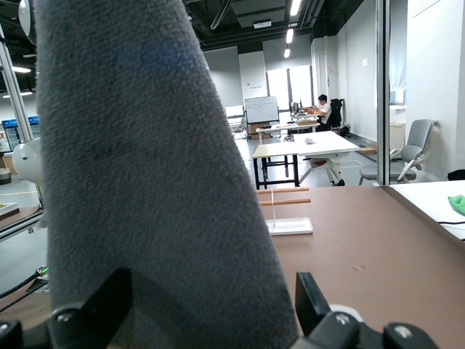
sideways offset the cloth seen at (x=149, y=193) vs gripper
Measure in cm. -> 2.9 to the left
